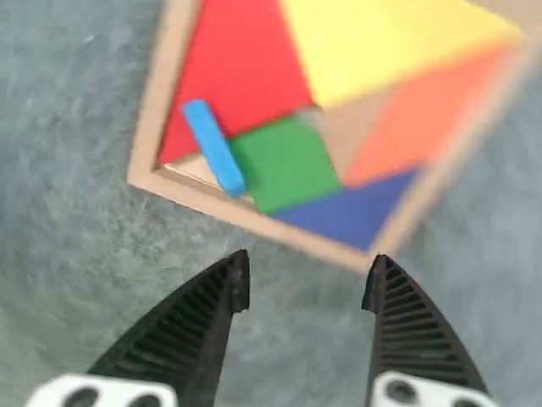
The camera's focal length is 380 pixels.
Seen from the camera, the point at (318, 97) lies at a depth of sixteen centimetres.
Measured from the camera, the point at (332, 100) is sixteen centimetres away.
Along the camera's viewing axis, the point at (79, 165) is eighteen centimetres out.
The camera is separated from the point at (298, 206) by eighteen centimetres.
The distance of the point at (322, 164) from the point at (79, 165) is about eleven centimetres.
The distance between the lens and the point at (322, 164) is seventeen centimetres.
The actual distance between the point at (533, 95) and the point at (332, 100) is close to nine centimetres.
